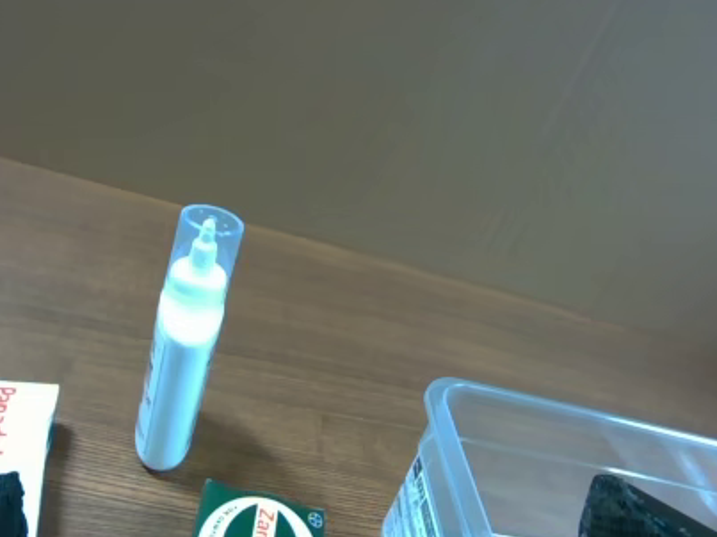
Question: Within the frame, could more equal-width items be lined up side by side to the left of the bottle at (209, 233) than to its right?
Answer: No

Question: Does the bottle at (209, 233) fall inside the right half of the frame?
Answer: No

